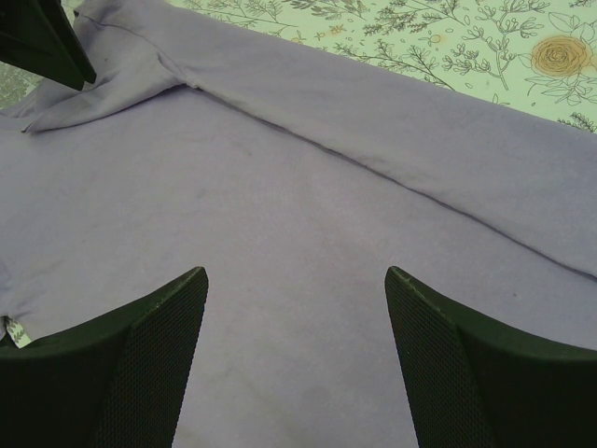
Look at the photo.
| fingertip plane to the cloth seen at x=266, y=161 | 6.8in |
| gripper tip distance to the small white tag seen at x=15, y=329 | 13.6in |
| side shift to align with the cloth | left: 1.1in |
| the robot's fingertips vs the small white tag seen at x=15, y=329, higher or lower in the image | higher |
